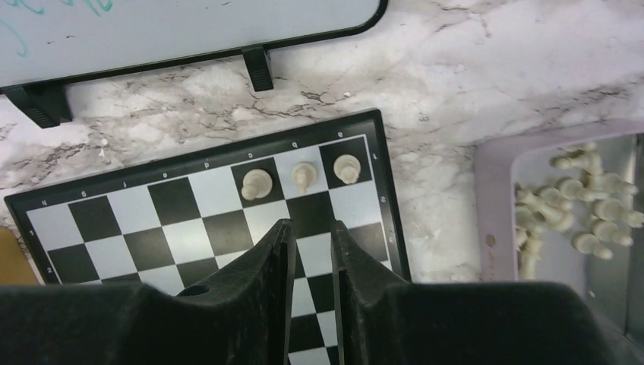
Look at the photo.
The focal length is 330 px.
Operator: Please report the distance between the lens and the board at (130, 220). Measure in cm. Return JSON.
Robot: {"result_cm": 24.2}
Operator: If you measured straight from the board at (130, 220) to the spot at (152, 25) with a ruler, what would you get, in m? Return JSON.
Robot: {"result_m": 0.138}
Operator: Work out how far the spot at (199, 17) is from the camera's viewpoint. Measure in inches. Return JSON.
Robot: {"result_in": 7.1}
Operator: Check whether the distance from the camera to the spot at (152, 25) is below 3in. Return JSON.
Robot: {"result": false}
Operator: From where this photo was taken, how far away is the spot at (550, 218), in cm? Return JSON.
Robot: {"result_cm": 23.7}
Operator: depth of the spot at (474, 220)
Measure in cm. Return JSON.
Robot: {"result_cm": 25.5}
